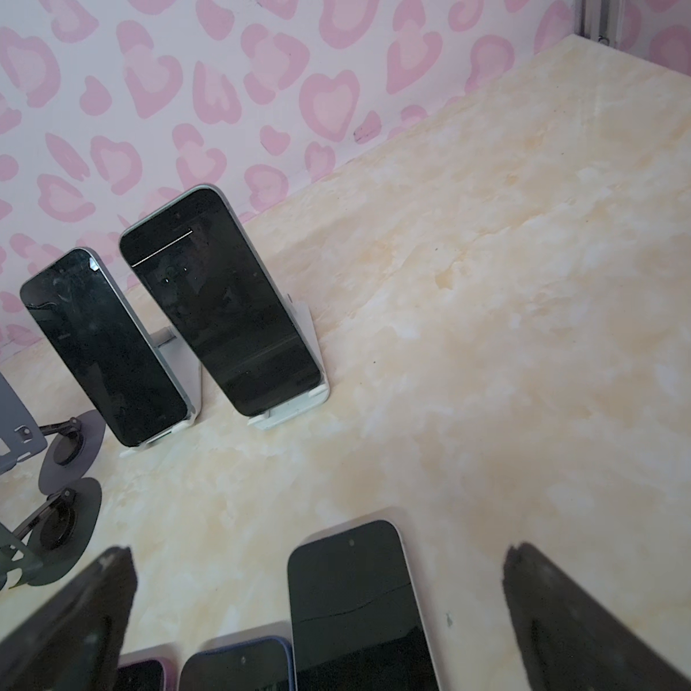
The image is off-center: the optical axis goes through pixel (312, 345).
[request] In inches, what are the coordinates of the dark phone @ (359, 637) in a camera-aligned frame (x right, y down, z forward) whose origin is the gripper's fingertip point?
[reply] (0.9, 3.3, 3.8)
